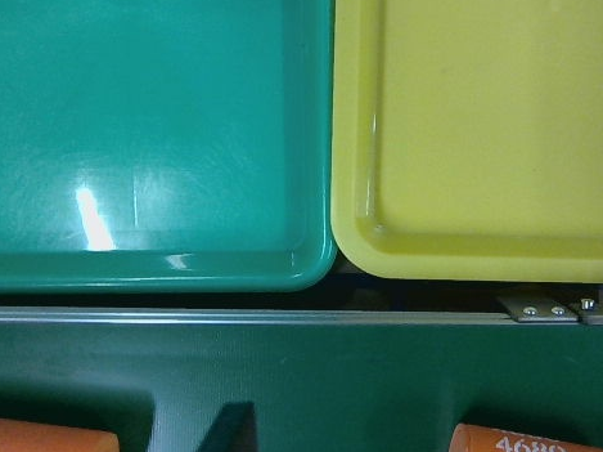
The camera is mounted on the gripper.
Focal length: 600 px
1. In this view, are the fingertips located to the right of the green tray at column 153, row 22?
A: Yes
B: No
A
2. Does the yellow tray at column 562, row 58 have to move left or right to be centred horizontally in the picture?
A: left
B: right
A
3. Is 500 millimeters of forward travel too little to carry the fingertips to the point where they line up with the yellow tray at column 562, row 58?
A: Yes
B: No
B
